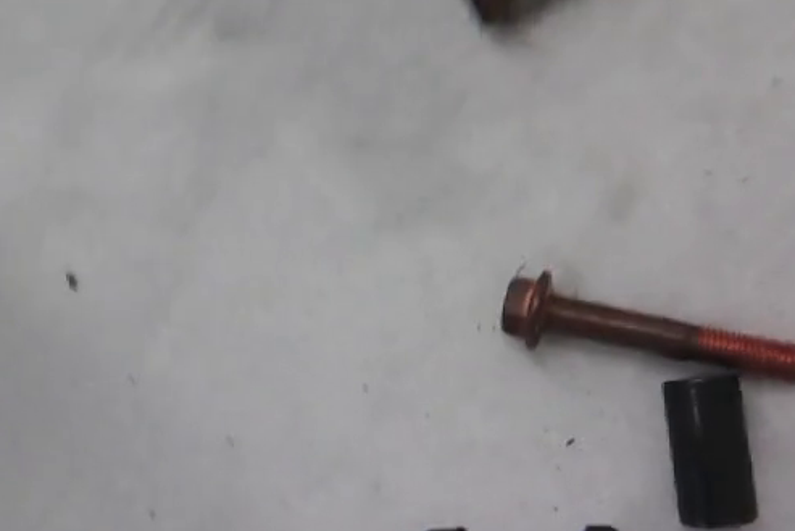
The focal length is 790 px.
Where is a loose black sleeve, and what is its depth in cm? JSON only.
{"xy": [708, 449], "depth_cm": 18.0}
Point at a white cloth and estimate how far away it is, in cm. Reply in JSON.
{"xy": [236, 234], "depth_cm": 21.9}
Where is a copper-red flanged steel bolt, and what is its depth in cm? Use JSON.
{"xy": [653, 333], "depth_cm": 18.9}
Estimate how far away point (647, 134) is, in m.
0.197
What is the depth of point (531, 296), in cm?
19.2
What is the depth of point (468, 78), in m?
0.208
